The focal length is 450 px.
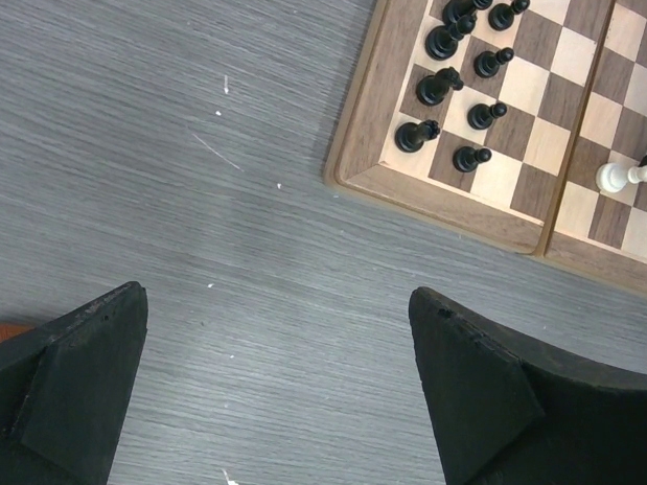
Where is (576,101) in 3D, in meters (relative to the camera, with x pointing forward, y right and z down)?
(0.306, 0.163, -0.091)

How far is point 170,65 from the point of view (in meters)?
0.253

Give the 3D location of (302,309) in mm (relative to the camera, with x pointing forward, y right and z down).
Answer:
(283, -14, 42)

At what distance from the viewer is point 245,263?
0.888 feet

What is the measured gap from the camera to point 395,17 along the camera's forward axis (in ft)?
0.878

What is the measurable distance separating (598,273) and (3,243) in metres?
0.369

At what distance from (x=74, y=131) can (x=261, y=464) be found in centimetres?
22.8

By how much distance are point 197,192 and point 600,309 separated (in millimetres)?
306

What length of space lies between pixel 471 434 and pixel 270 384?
19.3 centimetres

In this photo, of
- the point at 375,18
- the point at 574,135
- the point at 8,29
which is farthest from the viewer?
the point at 574,135

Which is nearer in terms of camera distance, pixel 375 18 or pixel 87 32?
pixel 87 32

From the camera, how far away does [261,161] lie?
27.1 centimetres

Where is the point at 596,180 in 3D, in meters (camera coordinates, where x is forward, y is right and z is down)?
(0.311, 0.178, -0.041)

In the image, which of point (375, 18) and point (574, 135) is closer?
point (375, 18)

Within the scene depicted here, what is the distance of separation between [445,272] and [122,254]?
0.207 m

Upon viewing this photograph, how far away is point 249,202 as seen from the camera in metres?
0.270

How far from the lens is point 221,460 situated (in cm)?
27.1

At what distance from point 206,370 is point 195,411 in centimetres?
2.5

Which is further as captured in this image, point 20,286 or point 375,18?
point 375,18

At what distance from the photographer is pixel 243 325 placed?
0.272 meters

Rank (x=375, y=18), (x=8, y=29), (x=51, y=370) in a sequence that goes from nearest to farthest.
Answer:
(x=51, y=370) → (x=8, y=29) → (x=375, y=18)

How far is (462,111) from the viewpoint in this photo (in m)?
0.282

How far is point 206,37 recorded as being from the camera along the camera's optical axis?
0.258 meters
